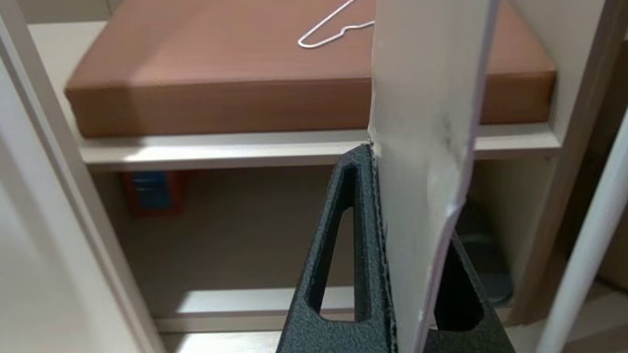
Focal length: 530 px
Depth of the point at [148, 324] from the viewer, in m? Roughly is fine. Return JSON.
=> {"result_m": 0.89}
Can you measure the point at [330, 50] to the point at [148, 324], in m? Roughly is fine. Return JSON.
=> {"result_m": 0.55}
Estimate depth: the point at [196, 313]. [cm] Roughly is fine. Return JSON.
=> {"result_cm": 99}
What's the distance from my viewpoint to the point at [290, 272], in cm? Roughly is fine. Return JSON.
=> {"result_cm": 104}
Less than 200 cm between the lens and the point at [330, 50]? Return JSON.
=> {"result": true}
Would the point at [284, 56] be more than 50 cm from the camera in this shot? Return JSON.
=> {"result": true}
